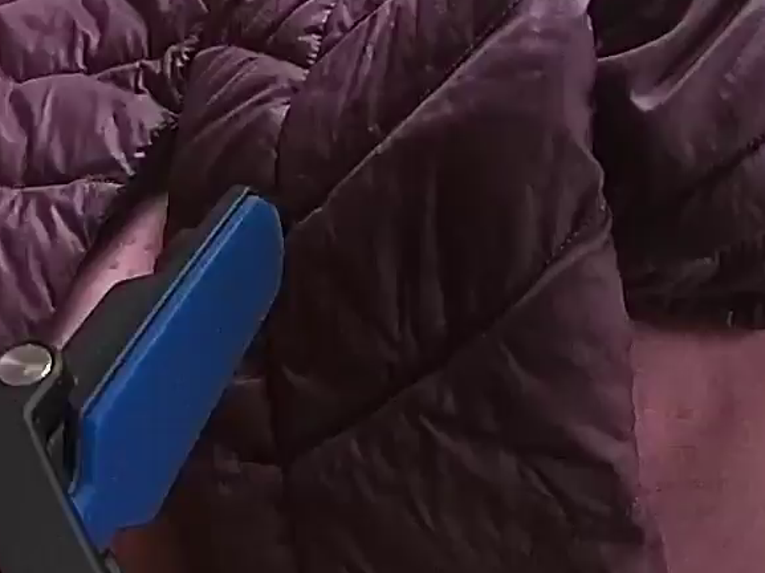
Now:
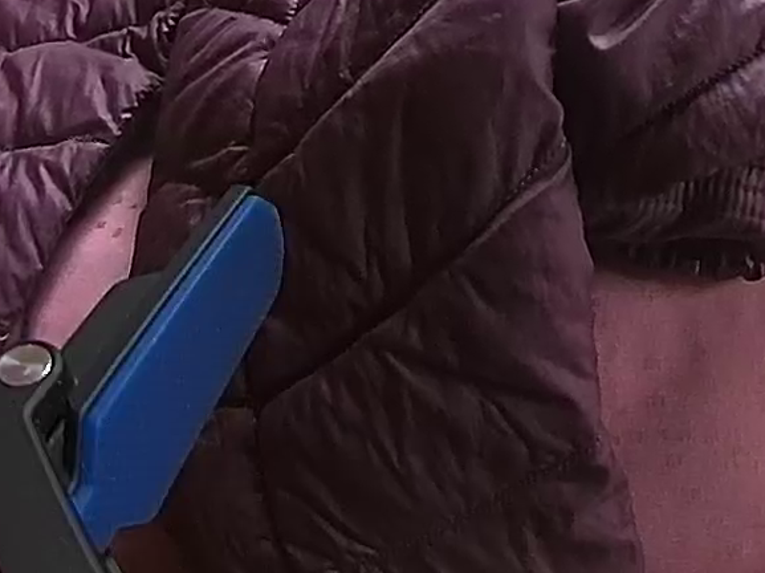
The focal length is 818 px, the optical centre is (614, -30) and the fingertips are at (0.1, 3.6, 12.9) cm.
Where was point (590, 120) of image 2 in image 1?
[632, 183]
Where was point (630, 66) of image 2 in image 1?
[674, 128]
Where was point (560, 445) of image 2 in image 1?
[598, 507]
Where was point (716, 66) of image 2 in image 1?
[761, 128]
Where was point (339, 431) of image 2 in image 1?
[373, 492]
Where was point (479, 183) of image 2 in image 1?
[518, 247]
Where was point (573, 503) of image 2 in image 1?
[609, 562]
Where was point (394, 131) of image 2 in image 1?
[428, 191]
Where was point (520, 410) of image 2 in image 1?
[559, 474]
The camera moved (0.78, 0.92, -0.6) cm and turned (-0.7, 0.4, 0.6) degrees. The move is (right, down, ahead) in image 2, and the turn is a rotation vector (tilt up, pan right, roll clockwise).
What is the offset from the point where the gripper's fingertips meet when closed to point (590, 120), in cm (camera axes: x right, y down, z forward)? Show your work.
Match in image 1: (632, 183)
Lens distortion: small
Without the rotation = (632, 183) rotated by (0.7, -0.4, -0.6) degrees = (628, 172)
Parallax in y = 172 - 120 = 52 px
Pixels from centre = 172 - (-30) = 202 px
Depth = (focal length * move down - pixels from centre * move ahead) / parallax = (818 * 0.92 - 202 * (-0.6)) / 52 = (752.56 - (-121.2)) / 52 = 873.76 / 52 = 16.8 cm
Right of the camera = (x - centre x) * depth / focal length = (590 - 614) * 16.8 / 818 = -0.5 cm
Down from the camera = (y - centre y) * depth / focal length = (120 - (-30)) * 16.8 / 818 = 3.1 cm
From the fingertips = (right, down, depth) - fingertips = (-0.5, 3.1, 16.8) - (0.1, 3.6, 12.9) = (-0.6, -0.5, 3.9) cm
Between the fingers? no
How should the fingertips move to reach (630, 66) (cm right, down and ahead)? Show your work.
Match in image 1: (674, 128)
Lens distortion: small
Without the rotation = (674, 128) rotated by (0.7, -0.4, -0.6) degrees = (670, 117)
Parallax in y = 117 - 66 = 51 px
Pixels from centre = 117 - (-30) = 147 px
Depth = (focal length * move down - pixels from centre * move ahead) / parallax = (818 * 0.92 - 147 * (-0.6)) / 51 = (752.56 - (-88.2)) / 51 = 840.76 / 51 = 16.5 cm
Right of the camera = (x - centre x) * depth / focal length = (630 - 614) * 16.5 / 818 = 0.3 cm
Down from the camera = (y - centre y) * depth / focal length = (66 - (-30)) * 16.5 / 818 = 1.9 cm
From the fingertips = (right, down, depth) - fingertips = (0.3, 1.9, 16.5) - (0.1, 3.6, 12.9) = (0.2, -1.7, 3.6) cm
Between the fingers? no
